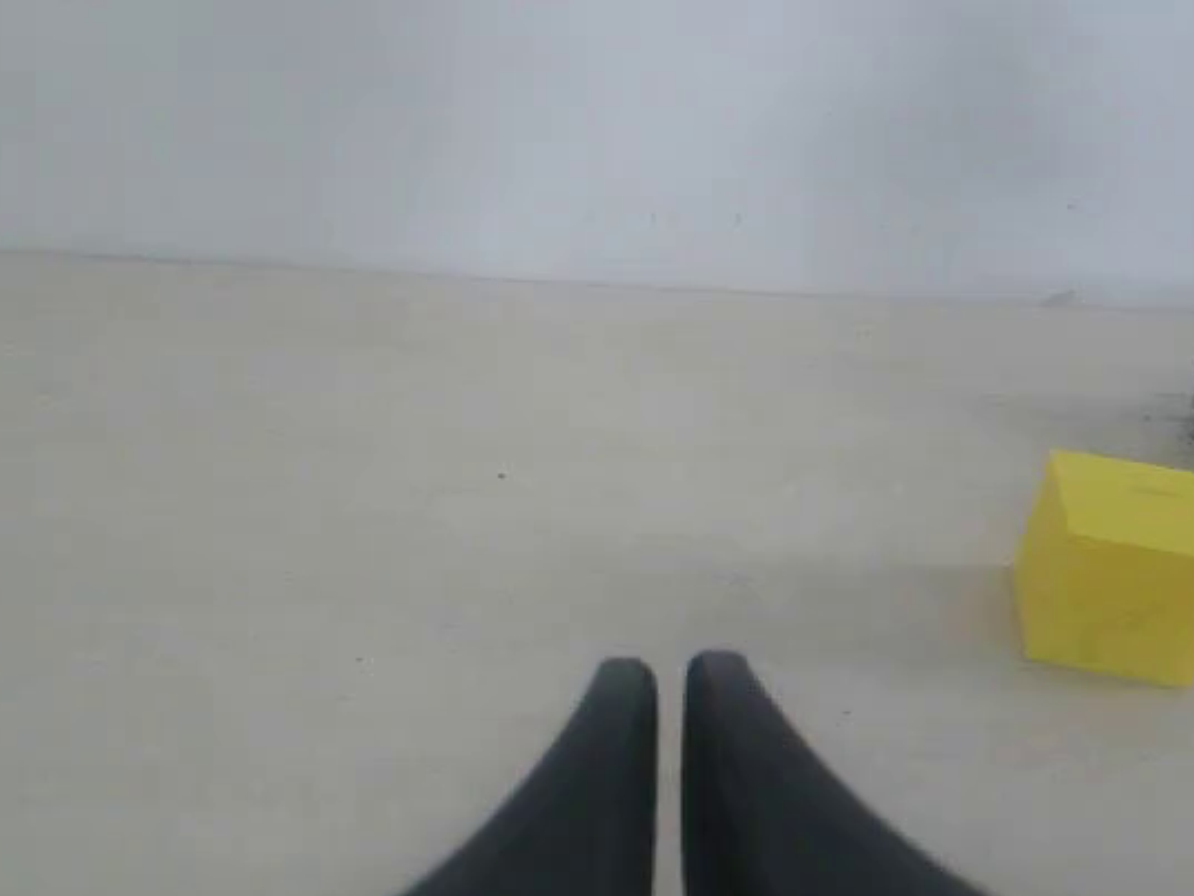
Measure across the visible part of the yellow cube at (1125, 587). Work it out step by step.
Actual span ≈ 8.3 cm
Edge pixels: (1109, 673), (1149, 466)
Apparent span = √((1149 - 1109)² + (673 - 466)²) = 211 px
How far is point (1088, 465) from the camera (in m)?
0.434
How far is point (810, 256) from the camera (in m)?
0.702
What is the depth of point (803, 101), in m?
0.647
